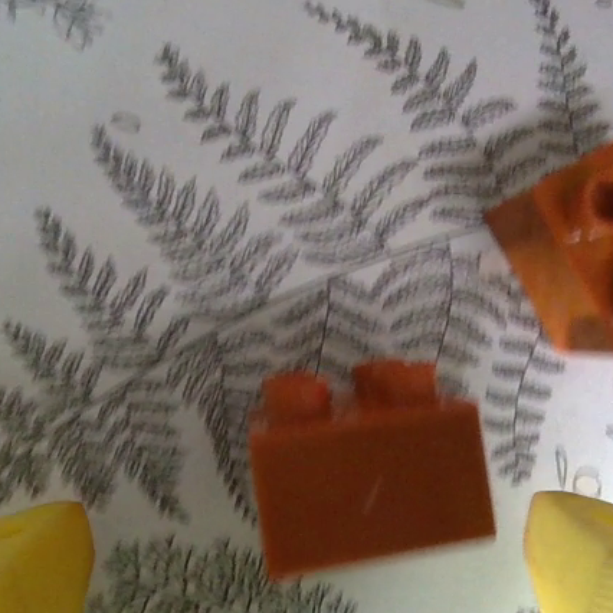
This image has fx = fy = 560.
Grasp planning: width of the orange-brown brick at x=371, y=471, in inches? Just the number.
1.2
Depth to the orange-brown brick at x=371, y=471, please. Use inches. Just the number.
2.9
